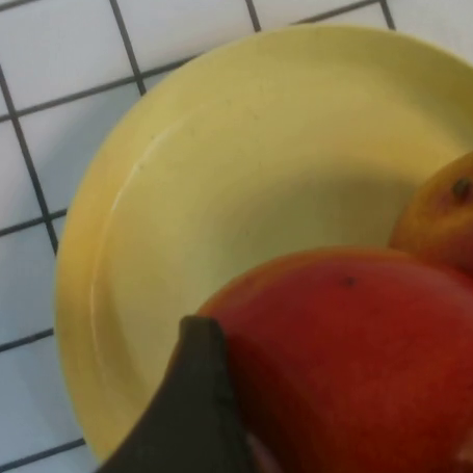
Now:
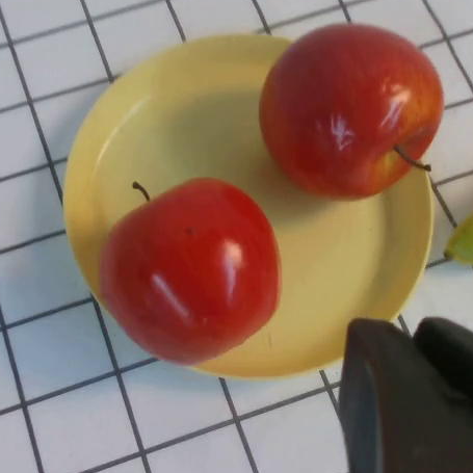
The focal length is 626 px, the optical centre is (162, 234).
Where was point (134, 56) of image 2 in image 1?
[175, 45]
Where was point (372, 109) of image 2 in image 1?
out of view
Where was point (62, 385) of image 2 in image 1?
out of view
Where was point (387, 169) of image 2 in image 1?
out of view
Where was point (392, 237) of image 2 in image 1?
out of view
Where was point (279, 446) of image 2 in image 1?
out of view
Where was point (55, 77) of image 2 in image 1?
[52, 76]
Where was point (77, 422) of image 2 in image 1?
out of view
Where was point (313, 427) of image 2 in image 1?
out of view
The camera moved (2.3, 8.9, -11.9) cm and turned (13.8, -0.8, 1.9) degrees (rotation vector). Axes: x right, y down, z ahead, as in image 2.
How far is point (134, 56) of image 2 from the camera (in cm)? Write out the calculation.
Same point in image 1: (175, 45)
Lens distortion: small
Without the rotation = (175, 45) rotated by (-13.8, 0.8, -1.9) degrees = (179, 201)
Parallax in y = 201 - 56 = 145 px
Pixels from centre = 201 - 234 = -33 px
Depth = (focal length * move down - pixels from centre * move ahead) / parallax = (626 * 8.9 - (-33) * (-11.9)) / 145 = (5571.4 - 392.7) / 145 = 5178.7 / 145 = 35.7 cm
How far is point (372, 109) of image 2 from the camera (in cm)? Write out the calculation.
Same point in image 1: out of view, so can't triangulate
Depth by eye ~ 26.2 cm
